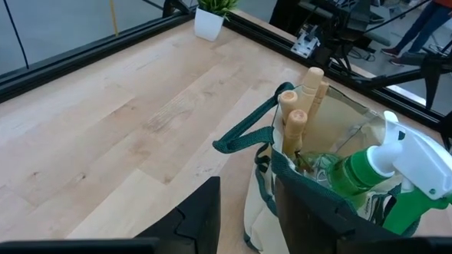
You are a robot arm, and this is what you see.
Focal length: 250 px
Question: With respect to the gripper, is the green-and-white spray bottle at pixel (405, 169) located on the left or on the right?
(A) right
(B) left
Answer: (A)

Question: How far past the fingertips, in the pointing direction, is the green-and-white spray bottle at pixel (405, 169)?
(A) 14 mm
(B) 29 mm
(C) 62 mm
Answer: (C)

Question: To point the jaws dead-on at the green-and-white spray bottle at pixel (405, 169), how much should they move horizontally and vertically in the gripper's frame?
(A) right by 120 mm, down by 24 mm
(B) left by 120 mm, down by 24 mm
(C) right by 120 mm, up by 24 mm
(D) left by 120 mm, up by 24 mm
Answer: (A)

